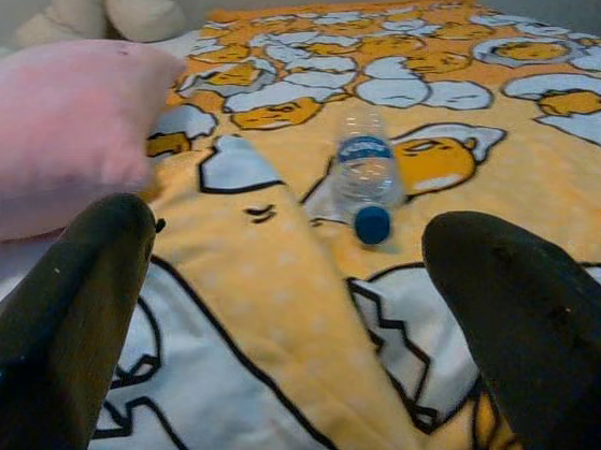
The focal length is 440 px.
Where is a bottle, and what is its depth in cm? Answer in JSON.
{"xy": [369, 189], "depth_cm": 36.8}
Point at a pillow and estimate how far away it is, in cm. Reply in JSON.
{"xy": [46, 139], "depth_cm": 33.2}
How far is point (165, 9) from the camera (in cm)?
117.4
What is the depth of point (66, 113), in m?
0.349
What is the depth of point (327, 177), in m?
0.442
